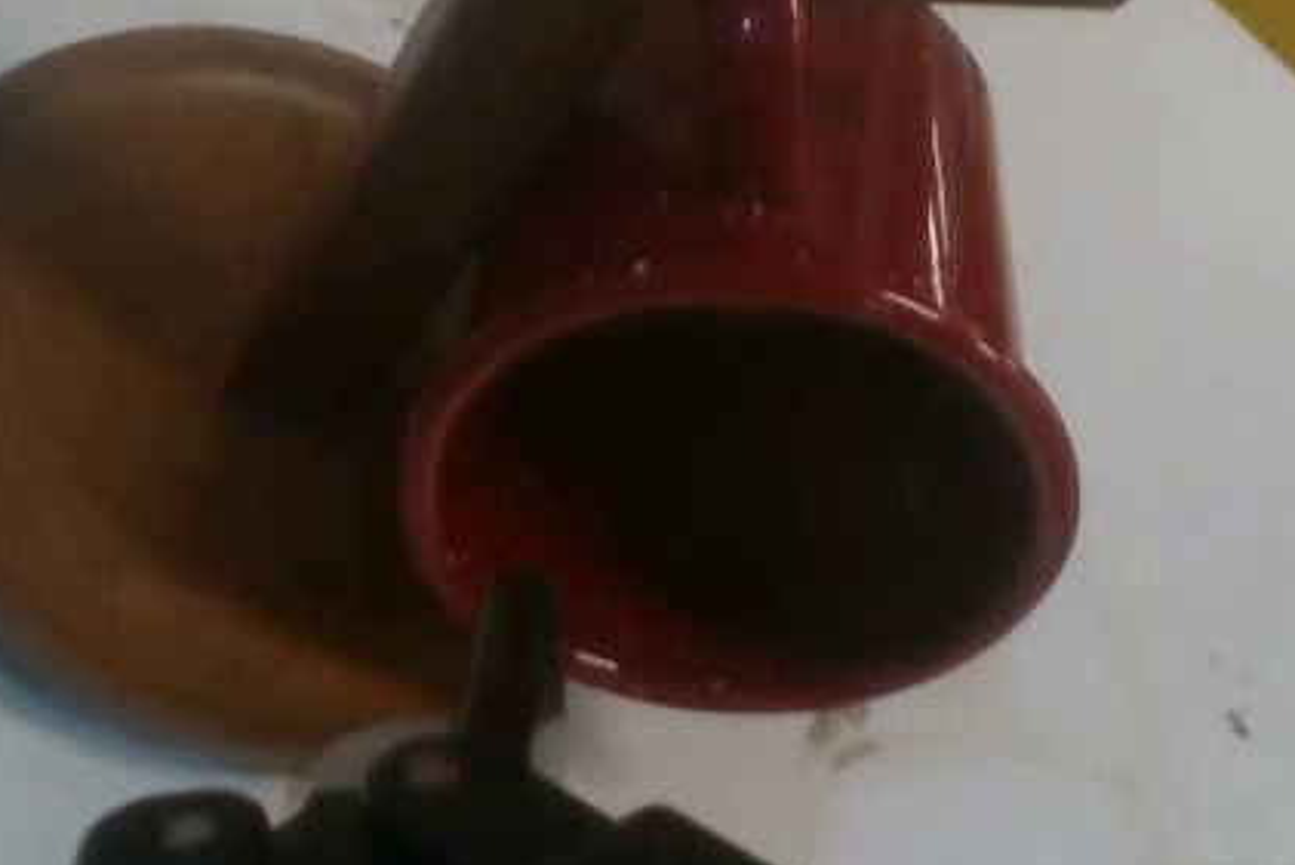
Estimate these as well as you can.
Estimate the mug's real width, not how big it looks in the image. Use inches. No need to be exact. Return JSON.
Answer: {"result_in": 4}
